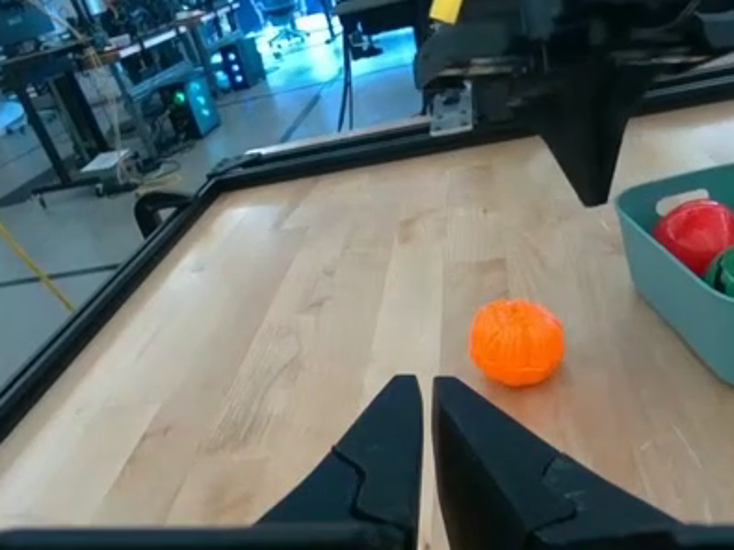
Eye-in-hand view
Along the viewing direction, how far away is the spot at (692, 392), in m?
0.306 meters

How far does the spot at (394, 196) lie from the point of view of this shot, in m?
0.643 meters

Guess how far the spot at (656, 340) is from the lens. Give it in m.
0.346 meters

